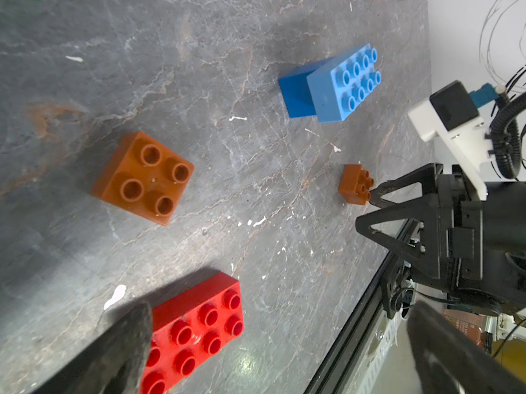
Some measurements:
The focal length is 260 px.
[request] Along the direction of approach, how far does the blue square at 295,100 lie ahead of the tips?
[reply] 0.147 m in the pointing direction.
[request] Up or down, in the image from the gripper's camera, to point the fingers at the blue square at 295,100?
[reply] Nudge it up.
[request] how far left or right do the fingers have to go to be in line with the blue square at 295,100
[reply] 0.014 m to the right, roughly.
